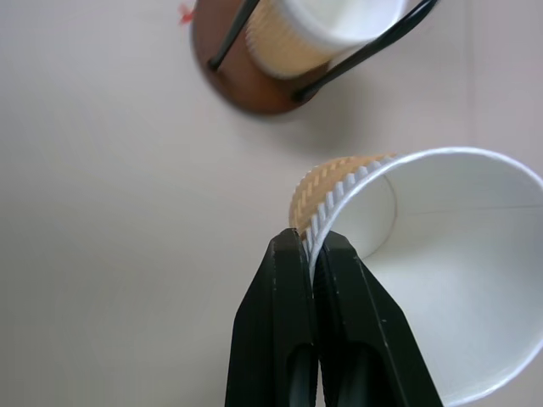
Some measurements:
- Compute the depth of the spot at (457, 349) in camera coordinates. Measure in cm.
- 9.5 cm
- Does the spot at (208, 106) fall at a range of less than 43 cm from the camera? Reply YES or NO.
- YES
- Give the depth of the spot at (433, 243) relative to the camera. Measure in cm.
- 12.3 cm
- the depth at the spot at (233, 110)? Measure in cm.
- 24.2 cm
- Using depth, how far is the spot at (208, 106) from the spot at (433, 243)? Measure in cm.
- 17.5 cm
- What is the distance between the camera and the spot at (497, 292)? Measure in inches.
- 3.8 in
